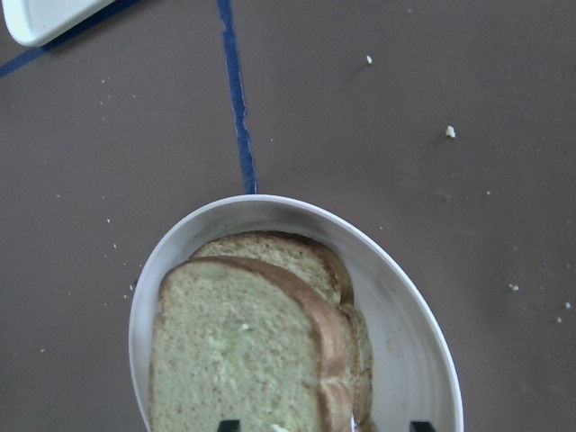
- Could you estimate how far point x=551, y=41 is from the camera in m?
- 0.175 m
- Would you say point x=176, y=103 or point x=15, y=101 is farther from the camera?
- point x=15, y=101
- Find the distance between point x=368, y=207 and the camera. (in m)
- 0.218 m
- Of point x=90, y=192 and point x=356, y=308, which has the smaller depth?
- point x=356, y=308
